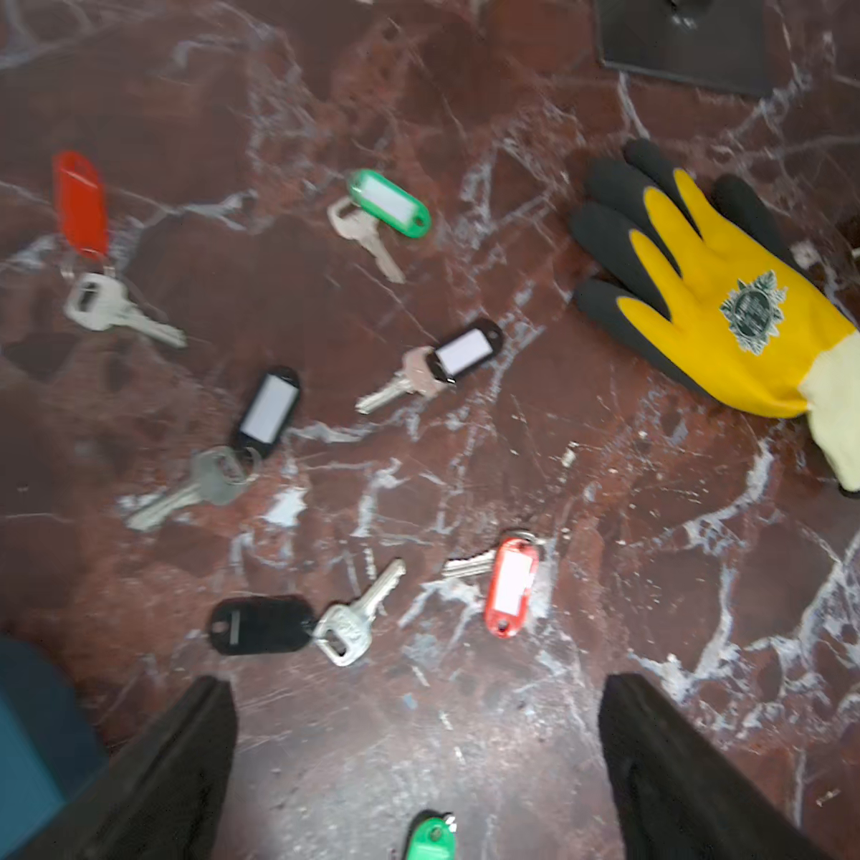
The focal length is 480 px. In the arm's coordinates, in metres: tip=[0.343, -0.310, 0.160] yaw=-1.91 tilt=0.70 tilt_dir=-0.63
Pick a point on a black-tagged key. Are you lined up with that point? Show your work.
Black-tagged key: pixel (254, 625)
Going straight down, the gripper lands at: (345, 600)
Offset right in the image ≈ -0.042 m
Offset up in the image ≈ -0.008 m
Image right, in the arm's axes = (cos(yaw), sin(yaw)) = (cos(-1.91), sin(-1.91)) = (-0.333, -0.943)
Image up, in the arm's axes = (-sin(yaw), cos(yaw)) = (0.943, -0.333)
Move = offset right · image right + offset up · image up = -0.042 · (-0.333, -0.943) + (-0.008) · (0.943, -0.333) = (0.006, 0.042) m
New position = tip + move = (0.343, -0.310) + (0.006, 0.042) = (0.349, -0.268) m
Length of the move = √(0.006² + 0.042²) = 0.042 m
Lined up (within 0.02 m)? 0.042 ≥ 0.02, so no
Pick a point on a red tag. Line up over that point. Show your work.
Red tag: pixel (81, 210)
Going straight down, the gripper lands at: (345, 600)
Offset right in the image ≈ -0.129 m
Offset up in the image ≈ 0.169 m
Image right, in the arm's axes = (cos(yaw), sin(yaw)) = (cos(-1.91), sin(-1.91)) = (-0.333, -0.943)
Image up, in the arm's axes = (-sin(yaw), cos(yaw)) = (0.943, -0.333)
Move = offset right · image right + offset up · image up = -0.129 · (-0.333, -0.943) + 0.169 · (0.943, -0.333) = (0.202, 0.065) m
New position = tip + move = (0.343, -0.310) + (0.202, 0.065) = (0.545, -0.245) m
Length of the move = √(0.202² + 0.065²) = 0.212 m
Lined up already (within 0.02 m)? 0.212 ≥ 0.02, so no
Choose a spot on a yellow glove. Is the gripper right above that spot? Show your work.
Yellow glove: pixel (722, 314)
Going straight down, the gripper lands at: (345, 600)
Offset right in the image ≈ 0.212 m
Offset up in the image ≈ 0.147 m
Image right, in the arm's axes = (cos(yaw), sin(yaw)) = (cos(-1.91), sin(-1.91)) = (-0.333, -0.943)
Image up, in the arm's axes = (-sin(yaw), cos(yaw)) = (0.943, -0.333)
Move = offset right · image right + offset up · image up = 0.212 · (-0.333, -0.943) + 0.147 · (0.943, -0.333) = (0.068, -0.249) m
New position = tip + move = (0.343, -0.310) + (0.068, -0.249) = (0.411, -0.559) m
Length of the move = √(0.068² + (-0.249)²) = 0.258 m
Lined up (within 0.02 m)? 0.258 ≥ 0.02, so no
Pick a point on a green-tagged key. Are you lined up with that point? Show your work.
Green-tagged key: pixel (378, 195)
Going straight down, the gripper lands at: (345, 600)
Offset right in the image ≈ 0.012 m
Offset up in the image ≈ 0.204 m
Image right, in the arm's axes = (cos(yaw), sin(yaw)) = (cos(-1.91), sin(-1.91)) = (-0.333, -0.943)
Image up, in the arm's axes = (-sin(yaw), cos(yaw)) = (0.943, -0.333)
Move = offset right · image right + offset up · image up = 0.012 · (-0.333, -0.943) + 0.204 · (0.943, -0.333) = (0.188, -0.079) m
New position = tip + move = (0.343, -0.310) + (0.188, -0.079) = (0.531, -0.389) m
Length of the move = √(0.188² + (-0.079)²) = 0.204 m
Lined up (within 0.02 m)? 0.204 ≥ 0.02, so no
